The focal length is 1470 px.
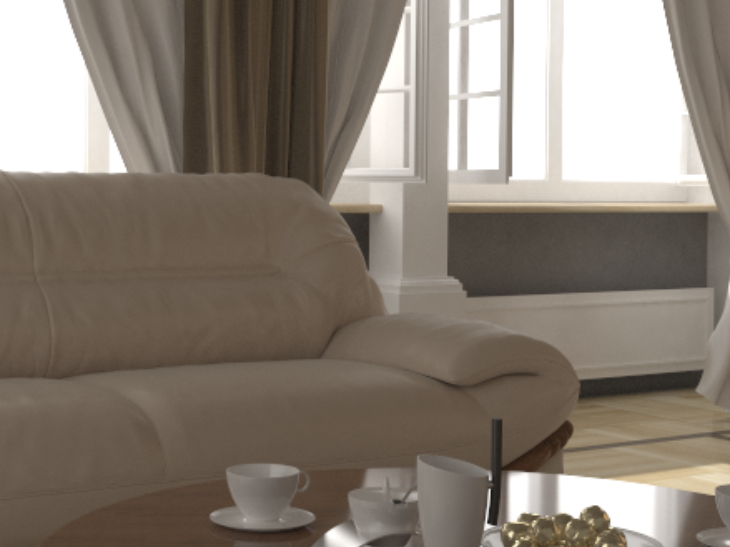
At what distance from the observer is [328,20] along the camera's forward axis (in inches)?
174

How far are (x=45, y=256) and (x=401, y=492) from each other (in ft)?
4.99

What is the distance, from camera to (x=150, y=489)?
8.85 ft

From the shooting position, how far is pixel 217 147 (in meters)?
4.16

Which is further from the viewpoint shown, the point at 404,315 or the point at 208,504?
the point at 404,315

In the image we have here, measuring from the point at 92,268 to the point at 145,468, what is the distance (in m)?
0.73

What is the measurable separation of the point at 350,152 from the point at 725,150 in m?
1.71

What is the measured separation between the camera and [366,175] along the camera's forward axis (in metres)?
5.12

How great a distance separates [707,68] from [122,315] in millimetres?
3028

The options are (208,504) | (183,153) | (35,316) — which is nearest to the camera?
(208,504)

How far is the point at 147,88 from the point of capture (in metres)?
4.18

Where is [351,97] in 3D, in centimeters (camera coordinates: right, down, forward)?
(-4, -56, 464)

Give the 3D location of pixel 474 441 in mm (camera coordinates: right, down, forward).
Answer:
(227, 349, 3134)

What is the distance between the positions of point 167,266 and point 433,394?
71 cm

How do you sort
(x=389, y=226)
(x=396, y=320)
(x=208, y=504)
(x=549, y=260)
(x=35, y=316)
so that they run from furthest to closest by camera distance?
(x=549, y=260) → (x=389, y=226) → (x=396, y=320) → (x=35, y=316) → (x=208, y=504)

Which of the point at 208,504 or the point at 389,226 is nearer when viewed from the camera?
the point at 208,504

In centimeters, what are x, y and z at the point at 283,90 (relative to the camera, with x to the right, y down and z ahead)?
(-24, -55, 438)

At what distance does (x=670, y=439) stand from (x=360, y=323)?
2.01 meters

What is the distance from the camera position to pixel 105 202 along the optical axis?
11.1 feet

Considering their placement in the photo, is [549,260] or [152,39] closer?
[152,39]

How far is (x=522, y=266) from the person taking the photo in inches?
237

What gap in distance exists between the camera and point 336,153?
4.59 meters

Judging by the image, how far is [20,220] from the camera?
3.21 m
